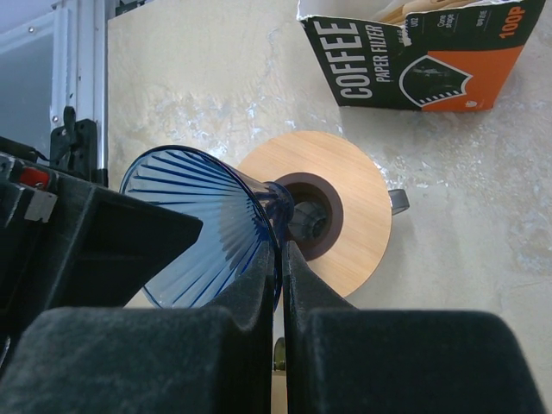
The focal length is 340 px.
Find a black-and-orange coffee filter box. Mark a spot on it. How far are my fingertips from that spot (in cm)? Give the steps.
Where the fingertips would meet: pixel (279, 247), depth: about 15.0 cm
Black-and-orange coffee filter box: pixel (447, 58), depth: about 22.2 cm
Forward = object depth - fingertip depth = 22.2 - 15.0 = 7.2 cm
Right of the fingertips: about 11.1 cm
Down from the fingertips: about -11.7 cm
Total distance = sqrt(forward^2 + right^2 + down^2) = sqrt(7.2^2 + 11.1^2 + (-11.7)^2) = 17.7 cm
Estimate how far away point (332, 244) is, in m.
0.22
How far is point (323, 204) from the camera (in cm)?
22.7
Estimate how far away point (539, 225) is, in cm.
26.2
